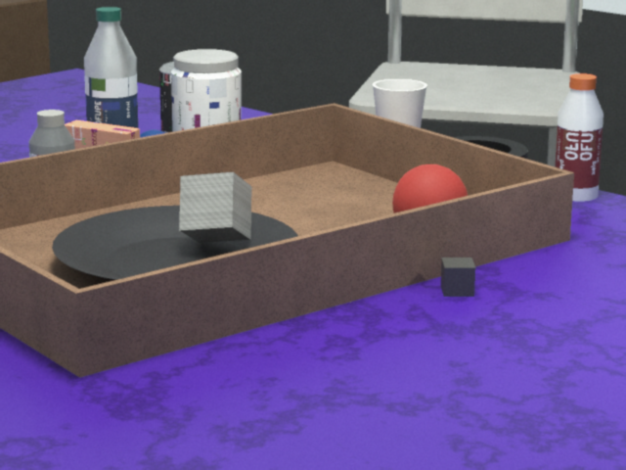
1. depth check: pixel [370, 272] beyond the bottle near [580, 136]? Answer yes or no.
no
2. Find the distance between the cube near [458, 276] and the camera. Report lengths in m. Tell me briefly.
The cube near [458, 276] sits about 1.4 m away.
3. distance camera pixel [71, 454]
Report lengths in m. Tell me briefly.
I'd say 1.1 m.
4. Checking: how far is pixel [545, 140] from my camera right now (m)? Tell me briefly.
The depth is 4.5 m.
